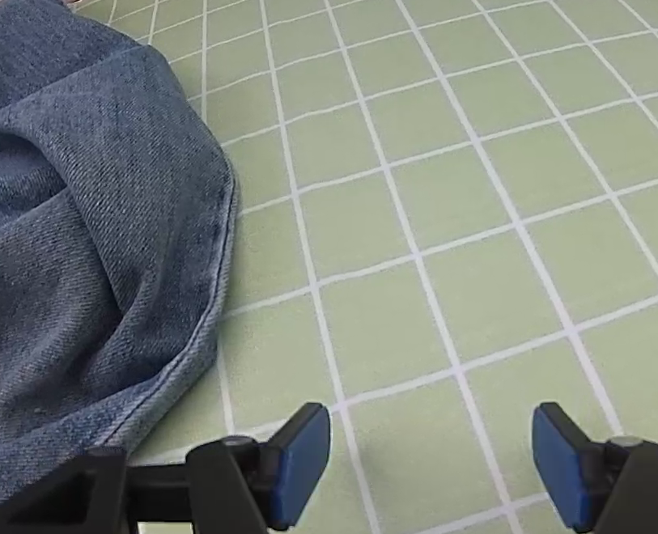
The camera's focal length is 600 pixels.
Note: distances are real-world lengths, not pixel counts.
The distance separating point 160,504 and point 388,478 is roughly 0.094 m.
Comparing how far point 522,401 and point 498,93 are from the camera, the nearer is point 522,401.
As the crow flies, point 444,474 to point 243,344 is 0.082 m.
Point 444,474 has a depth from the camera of 0.162 m.
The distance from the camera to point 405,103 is 0.259 m.
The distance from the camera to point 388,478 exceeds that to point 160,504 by 0.080 m.
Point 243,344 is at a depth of 0.206 m.
